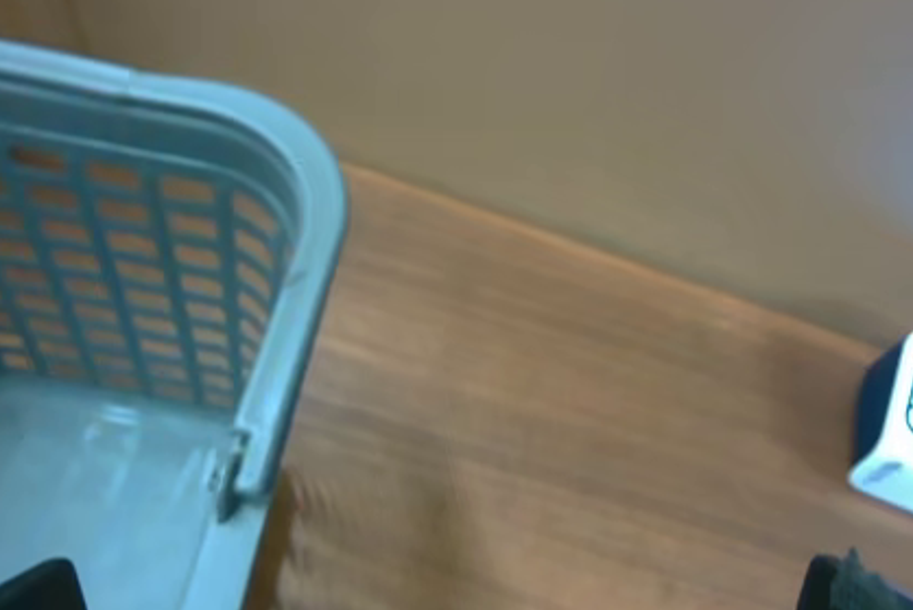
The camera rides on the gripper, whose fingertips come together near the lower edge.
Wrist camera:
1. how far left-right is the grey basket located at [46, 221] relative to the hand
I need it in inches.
Left 8.1 in.
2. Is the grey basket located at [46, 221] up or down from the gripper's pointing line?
Down.
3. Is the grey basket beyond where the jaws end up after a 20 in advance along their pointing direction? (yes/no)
No.
